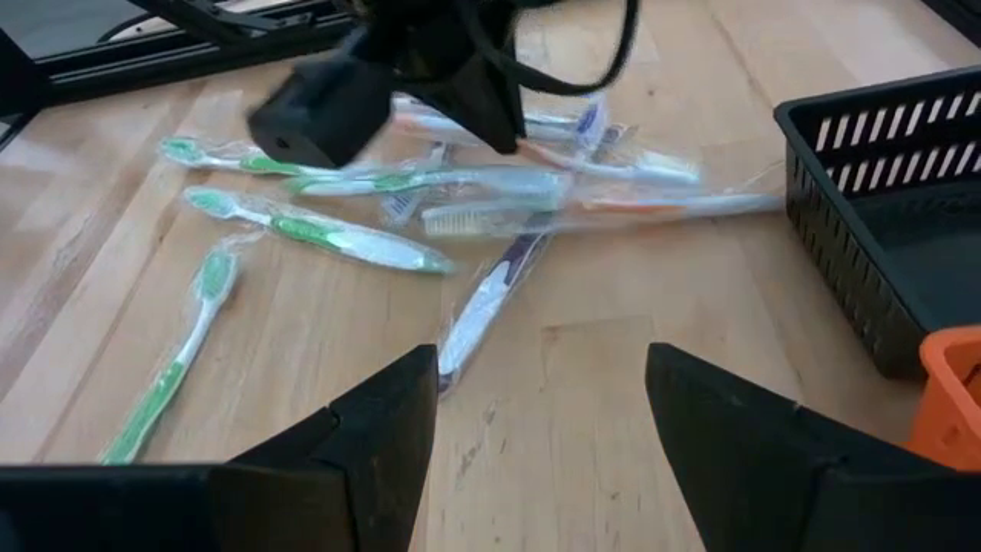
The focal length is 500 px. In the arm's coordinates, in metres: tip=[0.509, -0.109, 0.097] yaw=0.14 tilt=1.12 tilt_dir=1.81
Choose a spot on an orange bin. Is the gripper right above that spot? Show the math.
Orange bin: at (944, 439)
Where the gripper would land: (571, 500)
Offset right in the image ≈ 0.100 m
Offset up in the image ≈ -0.004 m
Image right, in the arm's axes = (cos(yaw), sin(yaw)) = (cos(0.14), sin(0.14)) = (0.990, 0.140)
Image up, in the arm's axes = (-sin(yaw), cos(yaw)) = (-0.140, 0.990)
Move = offset right * image right + offset up * image up = 0.100 * (0.990, 0.140) + (-0.004) * (-0.140, 0.990) = (0.100, 0.010) m
Goal = tip + move = (0.509, -0.109) + (0.100, 0.010) = (0.609, -0.099) m
Length of the move = sqrt(0.100^2 + 0.010^2) = 0.100 m
Lined up (within 0.02 m)? 0.100 >= 0.02, so no
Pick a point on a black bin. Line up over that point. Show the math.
Black bin: at (883, 140)
Where the gripper would land: (571, 500)
Offset right in the image ≈ 0.144 m
Offset up in the image ≈ 0.119 m
Image right, in the arm's axes = (cos(yaw), sin(yaw)) = (cos(0.14), sin(0.14)) = (0.990, 0.140)
Image up, in the arm's axes = (-sin(yaw), cos(yaw)) = (-0.140, 0.990)
Move = offset right * image right + offset up * image up = 0.144 * (0.990, 0.140) + 0.119 * (-0.140, 0.990) = (0.126, 0.138) m
Goal = tip + move = (0.509, -0.109) + (0.126, 0.138) = (0.635, 0.029) m
Length of the move = sqrt(0.126^2 + 0.138^2) = 0.187 m
Already lined up (within 0.02 m)? 0.187 >= 0.02, so no
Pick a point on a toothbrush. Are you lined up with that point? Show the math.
Toothbrush: at (345, 238)
Where the gripper would land: (571, 500)
Offset right in the image ≈ -0.106 m
Offset up in the image ≈ 0.137 m
Image right, in the arm's axes = (cos(yaw), sin(yaw)) = (cos(0.14), sin(0.14)) = (0.990, 0.140)
Image up, in the arm's axes = (-sin(yaw), cos(yaw)) = (-0.140, 0.990)
Move = offset right * image right + offset up * image up = -0.106 * (0.990, 0.140) + 0.137 * (-0.140, 0.990) = (-0.124, 0.121) m
Goal = tip + move = (0.509, -0.109) + (-0.124, 0.121) = (0.385, 0.012) m
Length of the move = sqrt((-0.124)^2 + 0.121^2) = 0.173 m
Lined up (within 0.02 m)? 0.173 >= 0.02, so no
